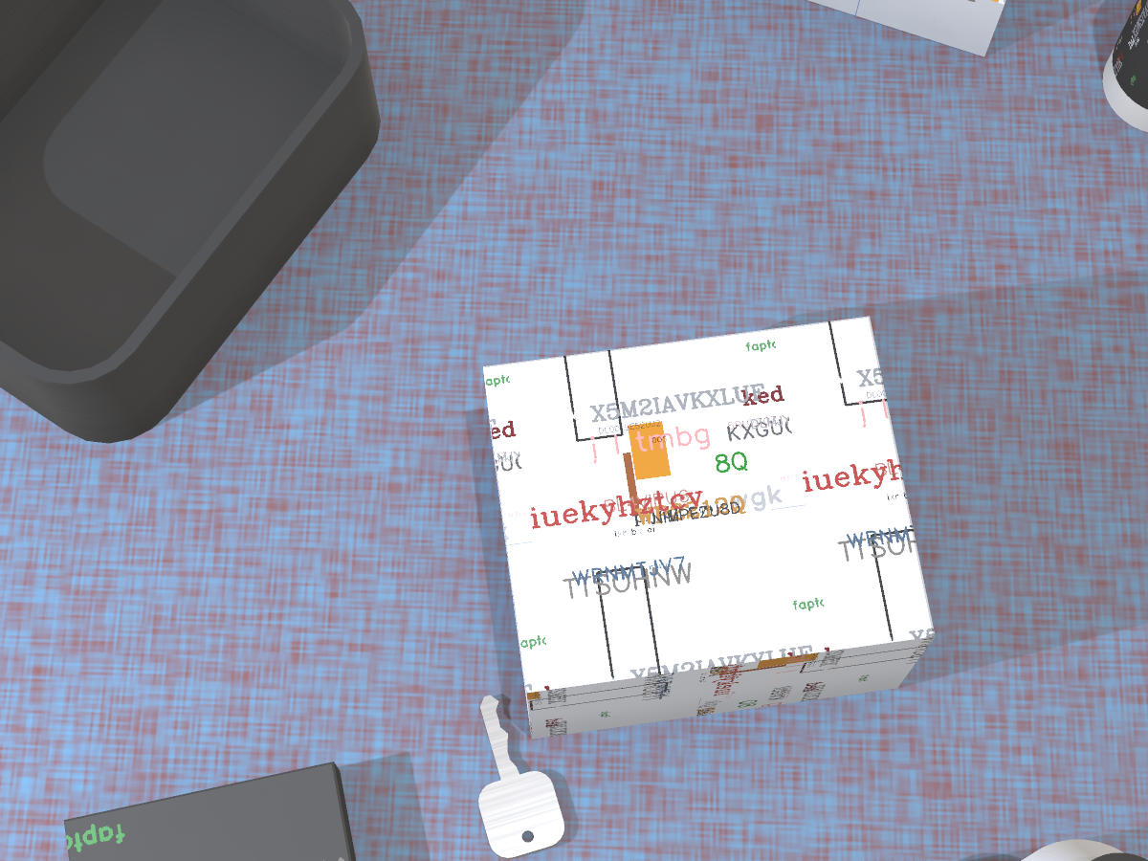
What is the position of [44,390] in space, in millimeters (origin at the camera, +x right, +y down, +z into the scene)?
(-180, -14, 681)

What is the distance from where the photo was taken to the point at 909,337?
0.74 meters

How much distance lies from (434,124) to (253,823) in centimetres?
27.5

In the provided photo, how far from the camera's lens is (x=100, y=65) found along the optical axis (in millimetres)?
773

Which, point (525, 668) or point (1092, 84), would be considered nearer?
point (525, 668)

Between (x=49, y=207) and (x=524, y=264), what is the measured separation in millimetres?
181

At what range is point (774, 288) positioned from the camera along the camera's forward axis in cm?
74.6

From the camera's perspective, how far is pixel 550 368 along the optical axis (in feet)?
2.13

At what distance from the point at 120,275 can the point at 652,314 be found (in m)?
0.20

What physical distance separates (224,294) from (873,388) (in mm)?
234

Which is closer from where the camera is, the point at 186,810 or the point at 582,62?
the point at 186,810

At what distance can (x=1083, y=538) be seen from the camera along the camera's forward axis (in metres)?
0.71

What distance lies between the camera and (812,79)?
775mm

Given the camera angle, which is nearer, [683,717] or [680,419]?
[680,419]

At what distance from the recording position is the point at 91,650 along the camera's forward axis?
0.70 m

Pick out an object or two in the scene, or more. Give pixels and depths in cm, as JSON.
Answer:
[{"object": "key", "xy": [517, 800], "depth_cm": 67.9}]

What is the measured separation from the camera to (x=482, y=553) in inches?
28.02

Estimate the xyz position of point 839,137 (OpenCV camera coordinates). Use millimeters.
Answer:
(102, -112, 767)
